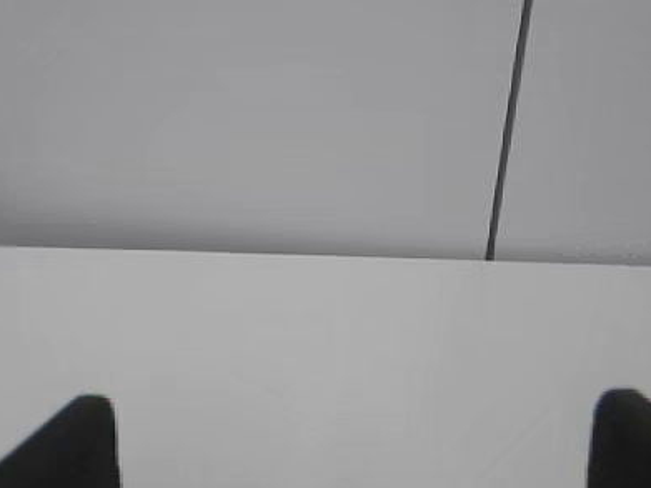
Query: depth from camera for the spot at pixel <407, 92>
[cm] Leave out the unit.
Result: 53.3
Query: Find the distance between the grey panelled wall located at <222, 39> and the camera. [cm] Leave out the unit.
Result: 52.1
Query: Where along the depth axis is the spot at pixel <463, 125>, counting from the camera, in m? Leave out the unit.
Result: 0.543
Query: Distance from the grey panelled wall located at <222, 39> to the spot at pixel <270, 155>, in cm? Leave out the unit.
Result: 8.6
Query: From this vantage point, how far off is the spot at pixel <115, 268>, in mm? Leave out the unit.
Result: 569
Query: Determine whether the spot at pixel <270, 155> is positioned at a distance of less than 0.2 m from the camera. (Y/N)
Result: N.
